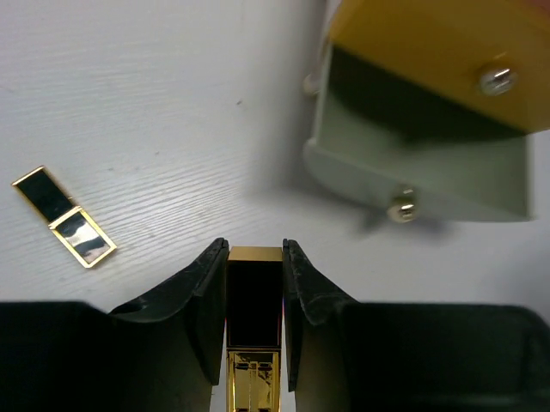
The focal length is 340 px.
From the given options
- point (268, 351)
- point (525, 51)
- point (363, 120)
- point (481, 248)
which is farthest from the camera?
point (481, 248)

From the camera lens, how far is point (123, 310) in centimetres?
7.4

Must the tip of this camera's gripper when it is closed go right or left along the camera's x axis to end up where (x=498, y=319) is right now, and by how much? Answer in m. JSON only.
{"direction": "right", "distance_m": 0.028}

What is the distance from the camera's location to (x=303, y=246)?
30.6 centimetres

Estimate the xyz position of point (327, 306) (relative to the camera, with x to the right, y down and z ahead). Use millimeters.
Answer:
(13, 22, 76)

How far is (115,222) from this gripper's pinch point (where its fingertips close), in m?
0.152

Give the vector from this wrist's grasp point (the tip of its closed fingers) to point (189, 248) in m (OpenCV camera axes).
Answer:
(-0.058, 0.015, 0.121)

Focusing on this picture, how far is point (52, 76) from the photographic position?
0.254m

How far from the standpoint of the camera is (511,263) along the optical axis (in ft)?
1.316

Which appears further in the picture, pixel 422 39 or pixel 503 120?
pixel 503 120

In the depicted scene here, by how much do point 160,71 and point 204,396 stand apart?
26.6cm

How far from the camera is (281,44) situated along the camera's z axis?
33.1 cm

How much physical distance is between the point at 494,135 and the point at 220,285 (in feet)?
1.054

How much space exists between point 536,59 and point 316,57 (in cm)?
18.7

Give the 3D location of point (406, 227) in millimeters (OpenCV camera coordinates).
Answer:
(145, 19, 352)

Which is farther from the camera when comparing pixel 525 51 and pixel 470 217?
pixel 470 217

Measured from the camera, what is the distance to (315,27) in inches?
13.77

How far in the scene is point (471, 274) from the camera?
14.75 inches

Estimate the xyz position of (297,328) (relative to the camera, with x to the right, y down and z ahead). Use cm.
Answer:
(0.6, 2.3, 6.5)

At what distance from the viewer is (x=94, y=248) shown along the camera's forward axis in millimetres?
242

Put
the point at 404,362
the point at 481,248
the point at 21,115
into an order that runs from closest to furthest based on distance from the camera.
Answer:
1. the point at 404,362
2. the point at 21,115
3. the point at 481,248

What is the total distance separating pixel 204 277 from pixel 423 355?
0.244 feet

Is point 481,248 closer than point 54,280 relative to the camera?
No

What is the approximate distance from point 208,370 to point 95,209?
7.82 inches

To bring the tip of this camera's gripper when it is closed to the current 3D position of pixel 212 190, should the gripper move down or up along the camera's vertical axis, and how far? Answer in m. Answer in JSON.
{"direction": "up", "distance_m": 0.033}

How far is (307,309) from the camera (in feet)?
0.242

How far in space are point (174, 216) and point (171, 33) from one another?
0.529 ft
